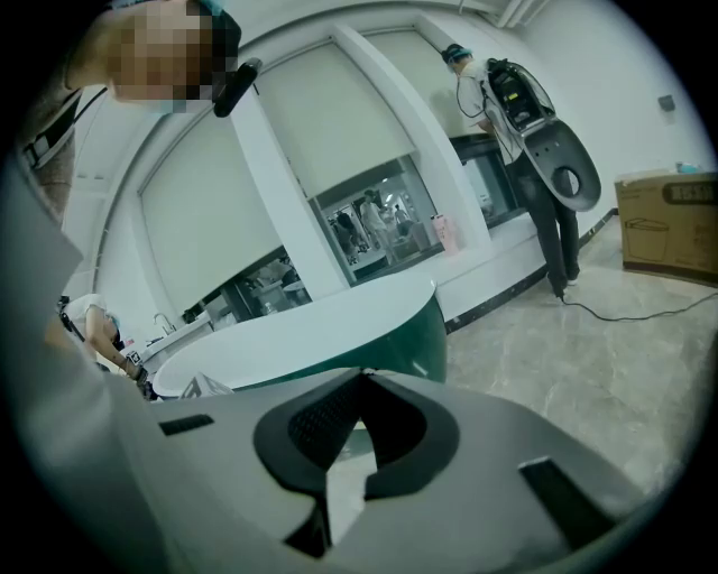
The spot at pixel [340, 149] appears at a camera distance of 0.92 metres.
The distance between the lens and the tub at [336, 326] is 0.88 metres.
The camera is separated from the spot at pixel [499, 211] by 1.21 metres.
The z-distance from the camera to the spot at pixel [374, 232] is 1.28 metres.
Of the spot at pixel [232, 175] and the spot at pixel [264, 151], the lower depth value goes to the spot at pixel [264, 151].
Between the spot at pixel [424, 261] and the spot at pixel [506, 333], the object deeper in the scene is the spot at pixel [424, 261].
The distance of the tub at [336, 326] from the spot at pixel [424, 261] is about 0.74 metres.
